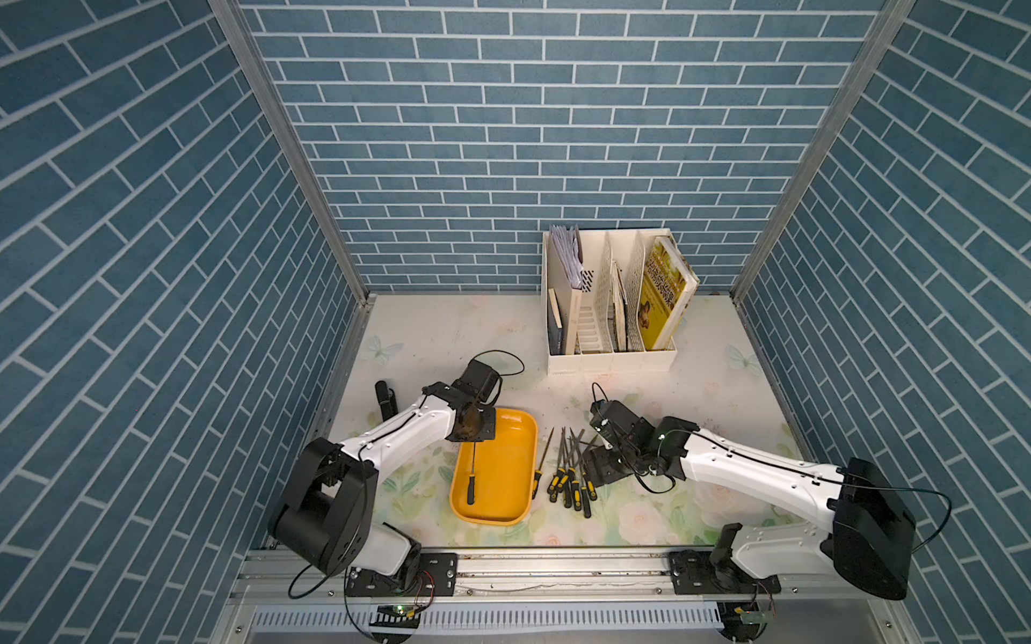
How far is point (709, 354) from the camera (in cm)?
109.5
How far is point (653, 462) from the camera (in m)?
0.579
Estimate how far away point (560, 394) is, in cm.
100.5
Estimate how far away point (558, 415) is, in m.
0.971
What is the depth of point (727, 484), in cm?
53.1
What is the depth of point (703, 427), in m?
0.957
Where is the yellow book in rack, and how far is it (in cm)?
(669, 285), 94.1 cm
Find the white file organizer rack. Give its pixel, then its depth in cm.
(607, 308), 103.2 cm
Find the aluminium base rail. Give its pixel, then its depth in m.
(608, 589), 0.741 m
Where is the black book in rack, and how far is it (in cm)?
(557, 335), 93.3 cm
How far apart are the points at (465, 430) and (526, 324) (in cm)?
48.1
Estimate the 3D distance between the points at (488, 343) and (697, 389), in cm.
57.3
